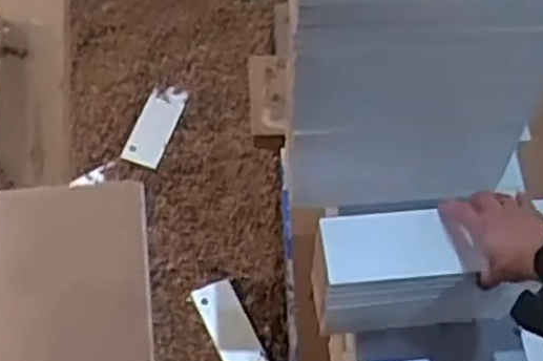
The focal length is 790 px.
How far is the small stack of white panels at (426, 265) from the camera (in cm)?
92.4
